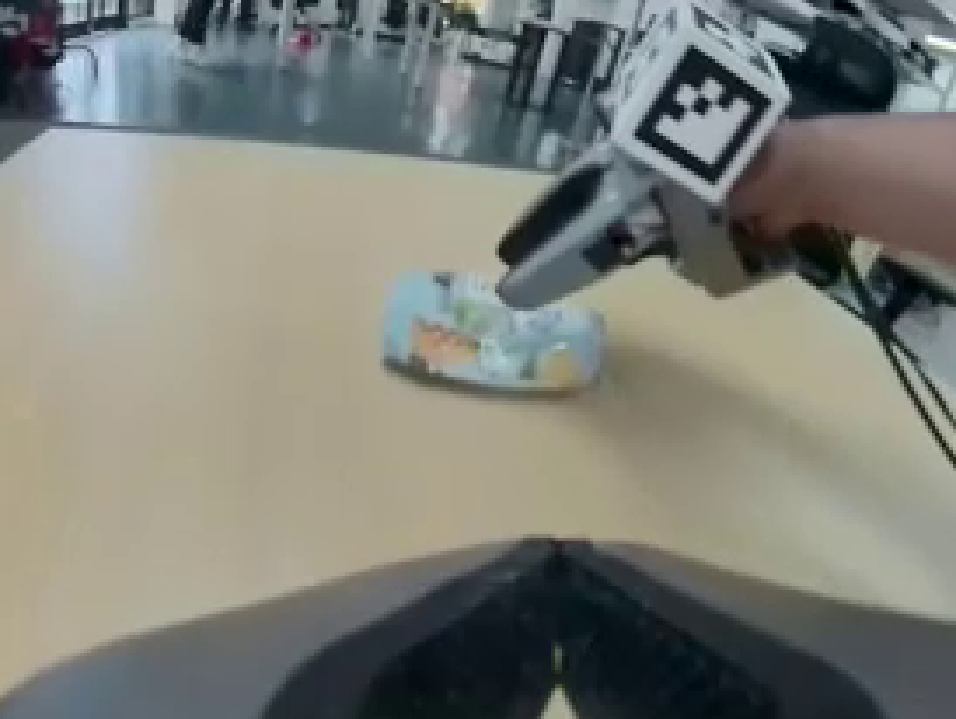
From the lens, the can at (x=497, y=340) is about 0.325 meters away.
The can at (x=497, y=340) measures 0.057 meters across.
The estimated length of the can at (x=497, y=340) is 0.142 meters.
